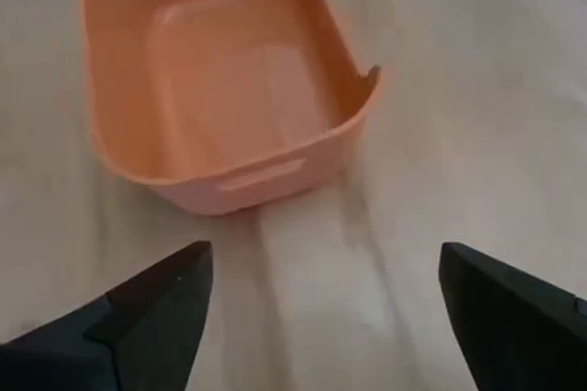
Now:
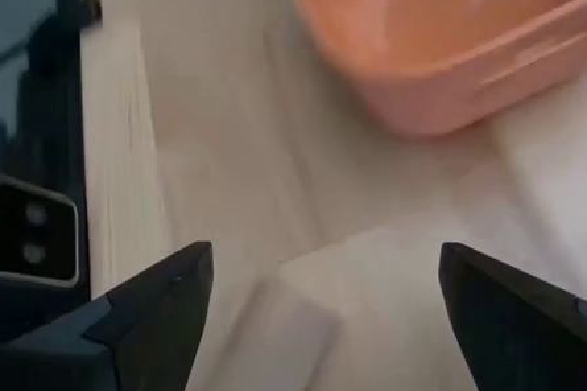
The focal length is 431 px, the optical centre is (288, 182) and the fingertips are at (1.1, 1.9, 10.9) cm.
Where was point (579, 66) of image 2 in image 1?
[317, 181]
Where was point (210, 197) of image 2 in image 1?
[12, 237]
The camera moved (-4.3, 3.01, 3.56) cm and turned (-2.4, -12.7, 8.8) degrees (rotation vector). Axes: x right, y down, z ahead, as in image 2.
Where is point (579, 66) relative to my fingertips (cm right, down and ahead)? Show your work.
In image 1: (317, 181)
Lens distortion: small
Corrected for the turn = (317, 181) rotated by (2.4, 12.7, -8.8) degrees = (414, 150)
Disparity in x = 414 − 579 = -165 px
Pixels from centre = 414 − 288 = 126 px
Depth = (focal length × move right − pixels from centre × move ahead) / disparity = (431 × (-4.3) − 126 × 3.56) / (-165) = (-1853.3 − 448.56) / (-165) = -2301.86 / (-165) = 14.0 cm
Right of the camera = (x − centre x) × depth / focal length = (579 − 288) × 14.0 / 431 = 9.5 cm
Down from the camera = (y − centre y) × depth / focal length = (66 − 182) × 14.0 / 431 = -3.8 cm
From the fingertips = (right, down, depth) − fingertips = (9.5, -3.8, 14.0) − (1.1, 1.9, 10.9) = (8.4, -5.7, 3.1) cm
Between the fingers? no
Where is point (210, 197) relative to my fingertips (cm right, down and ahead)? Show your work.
In image 1: (12, 237)
Lens distortion: small
Corrected for the turn = (12, 237) rotated by (2.4, 12.7, -8.8) degrees = (141, 244)
Disparity in x = 141 − 210 = -69 px
Pixels from centre = 141 − 288 = -147 px
Depth = (focal length × move right − pixels from centre × move ahead) / disparity = (431 × (-4.3) − (-147) × 3.56) / (-69) = (-1853.3 − (-523.32)) / (-69) = -1329.98 / (-69) = 19.3 cm
Right of the camera = (x − centre x) × depth / focal length = (210 − 288) × 19.3 / 431 = -3.5 cm
Down from the camera = (y − centre y) × depth / focal length = (197 − 182) × 19.3 / 431 = 0.7 cm
From the fingertips = (right, down, depth) − fingertips = (-3.5, 0.7, 19.3) − (1.1, 1.9, 10.9) = (-4.6, -1.2, 8.4) cm
Between the fingers? no
